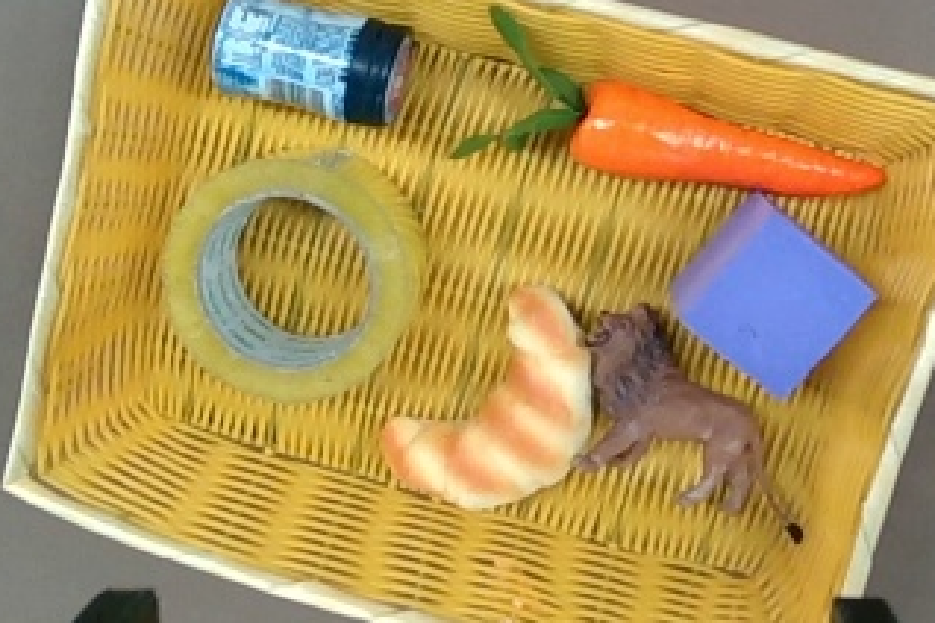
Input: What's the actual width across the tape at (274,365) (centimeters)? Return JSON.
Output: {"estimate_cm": 11.5}
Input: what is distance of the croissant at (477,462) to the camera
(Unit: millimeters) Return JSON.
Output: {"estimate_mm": 526}
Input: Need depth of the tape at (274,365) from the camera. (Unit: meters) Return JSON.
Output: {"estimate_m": 0.515}
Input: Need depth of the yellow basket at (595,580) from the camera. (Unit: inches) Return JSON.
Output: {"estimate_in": 21.4}
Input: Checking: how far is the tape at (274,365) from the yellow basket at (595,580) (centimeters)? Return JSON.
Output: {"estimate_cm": 18.2}
